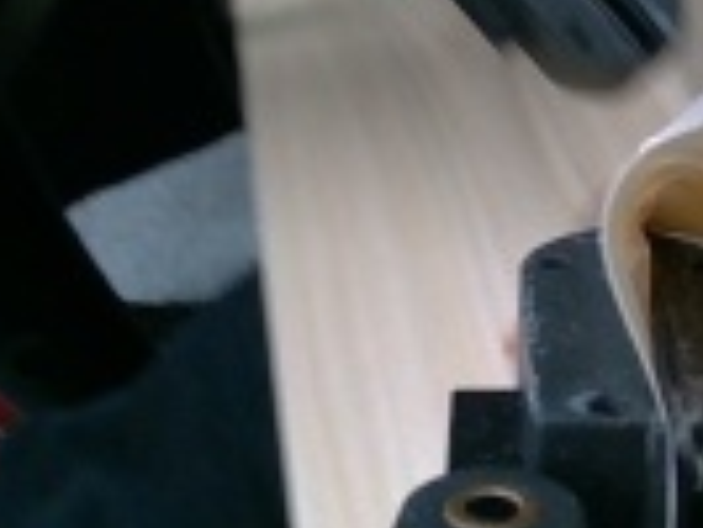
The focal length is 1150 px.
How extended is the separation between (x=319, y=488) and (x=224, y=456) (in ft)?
0.25

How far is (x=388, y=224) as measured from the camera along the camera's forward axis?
277 millimetres

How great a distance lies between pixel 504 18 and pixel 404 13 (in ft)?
0.49

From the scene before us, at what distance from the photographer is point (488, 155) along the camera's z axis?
0.884 ft

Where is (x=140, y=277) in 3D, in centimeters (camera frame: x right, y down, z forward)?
(-26.3, 1.6, 151.3)

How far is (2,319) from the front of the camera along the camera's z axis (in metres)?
0.45

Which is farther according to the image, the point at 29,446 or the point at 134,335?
the point at 134,335

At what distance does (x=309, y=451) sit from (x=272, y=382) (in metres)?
0.06

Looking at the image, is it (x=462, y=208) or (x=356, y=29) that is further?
(x=356, y=29)

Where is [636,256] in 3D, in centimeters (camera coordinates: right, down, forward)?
(2.5, -0.1, 9.8)

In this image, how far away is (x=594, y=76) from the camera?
0.589 ft

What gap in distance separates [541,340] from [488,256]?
164 millimetres

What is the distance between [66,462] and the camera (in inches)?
14.20

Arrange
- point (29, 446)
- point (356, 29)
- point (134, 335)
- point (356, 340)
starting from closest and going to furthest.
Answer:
point (356, 340) < point (356, 29) < point (29, 446) < point (134, 335)

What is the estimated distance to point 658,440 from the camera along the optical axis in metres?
0.07

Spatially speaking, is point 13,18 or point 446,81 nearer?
point 446,81

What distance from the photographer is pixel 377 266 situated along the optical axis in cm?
26.9

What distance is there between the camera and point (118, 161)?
138.0cm

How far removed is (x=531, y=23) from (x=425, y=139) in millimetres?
111

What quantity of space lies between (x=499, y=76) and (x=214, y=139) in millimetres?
1104

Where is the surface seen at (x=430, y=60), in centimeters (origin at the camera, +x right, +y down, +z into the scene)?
(2.2, -5.5, 30.7)

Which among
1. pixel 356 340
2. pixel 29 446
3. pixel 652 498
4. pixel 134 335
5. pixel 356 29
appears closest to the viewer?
pixel 652 498

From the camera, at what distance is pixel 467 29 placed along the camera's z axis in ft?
1.00
